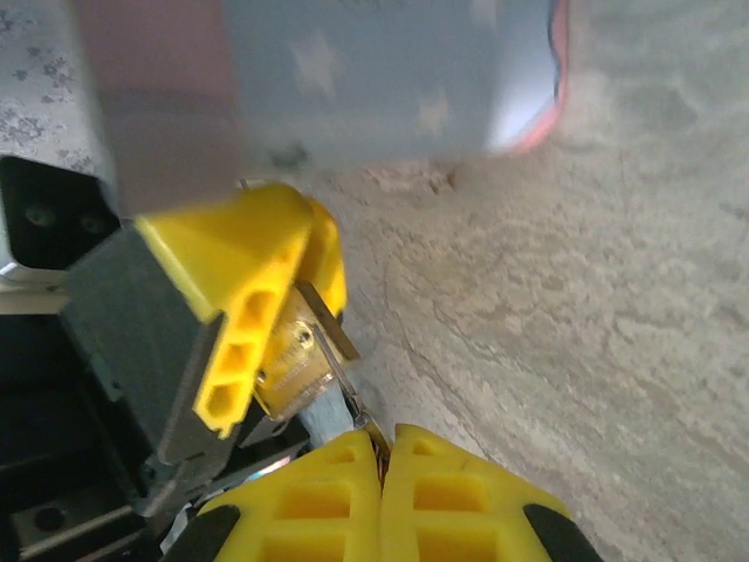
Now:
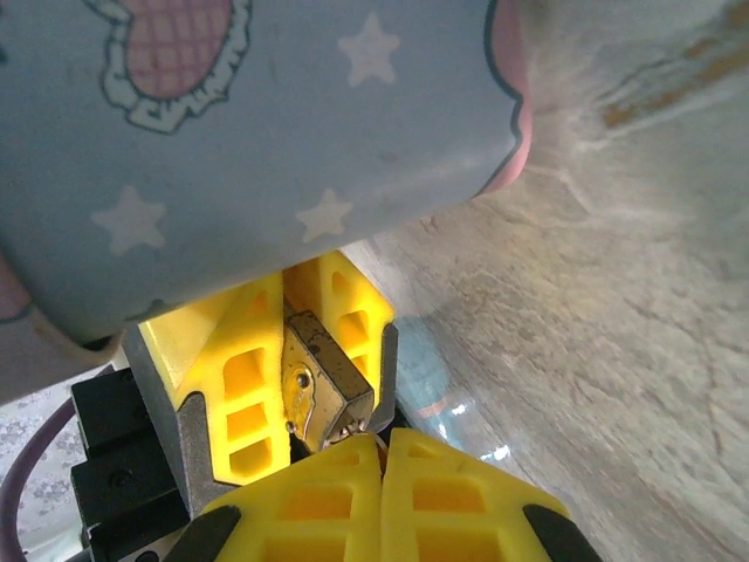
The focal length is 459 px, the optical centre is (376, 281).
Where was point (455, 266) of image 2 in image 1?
[467, 224]
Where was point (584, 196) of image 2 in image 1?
[698, 98]
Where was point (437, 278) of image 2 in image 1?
[430, 246]
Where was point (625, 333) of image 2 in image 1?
[709, 245]
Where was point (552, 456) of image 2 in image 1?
[547, 427]
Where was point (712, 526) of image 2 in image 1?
out of view
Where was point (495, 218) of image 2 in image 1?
[552, 152]
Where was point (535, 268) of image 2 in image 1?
[594, 199]
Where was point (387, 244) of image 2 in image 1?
[362, 221]
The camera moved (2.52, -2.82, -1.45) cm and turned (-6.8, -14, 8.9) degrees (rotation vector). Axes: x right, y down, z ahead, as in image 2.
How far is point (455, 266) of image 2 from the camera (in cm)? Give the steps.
Same point in image 1: (467, 224)
Lens distortion: small
With the camera's turn undone = (467, 224) rotated by (6.8, 14, -8.9) degrees = (580, 136)
Shift in y = 136 - 266 = -130 px
Pixels from centre = 136 - 281 = -145 px
Depth = (focal length × move down - pixels from centre × move ahead) / shift = (459 × (-2.82) - (-145) × (-1.45)) / (-130) = (-1294.38 - 210.25) / (-130) = -1504.63 / (-130) = 11.6 cm
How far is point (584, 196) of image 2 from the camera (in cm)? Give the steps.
Same point in image 1: (698, 98)
Lens distortion: small
With the camera's turn undone = (698, 98) rotated by (6.8, 14, -8.9) degrees = (889, -101)
Shift in x = 889 - 584 = 305 px
Pixels from centre = 889 - 376 = 513 px
Depth = (focal length × move right - pixels from centre × move ahead) / shift = (459 × 2.52 - 513 × (-1.45)) / 305 = (1156.68 - (-743.85)) / 305 = 1900.53 / 305 = 6.2 cm
